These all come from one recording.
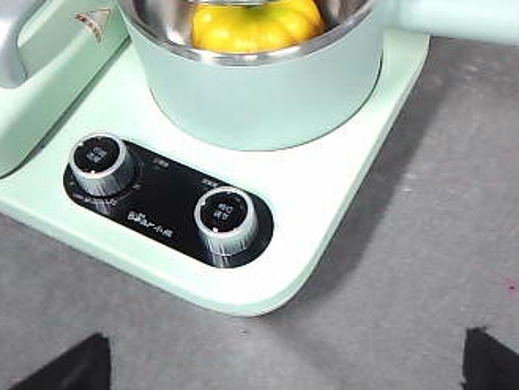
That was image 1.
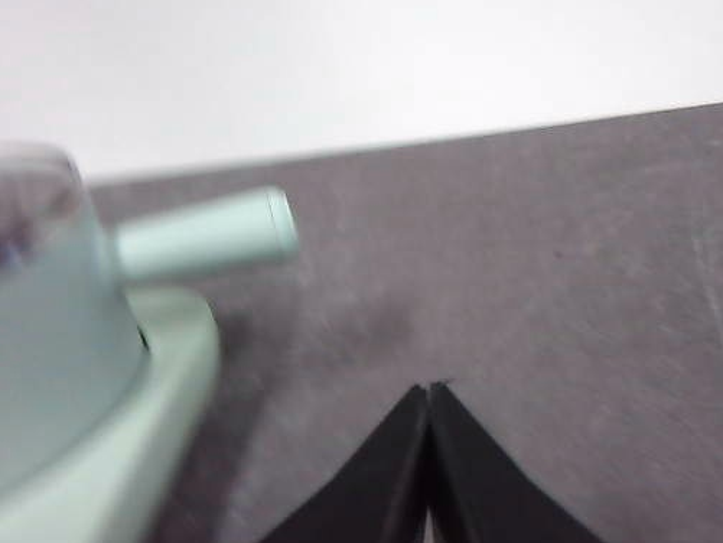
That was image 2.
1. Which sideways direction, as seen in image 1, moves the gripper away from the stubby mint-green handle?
left
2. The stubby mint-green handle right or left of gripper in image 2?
left
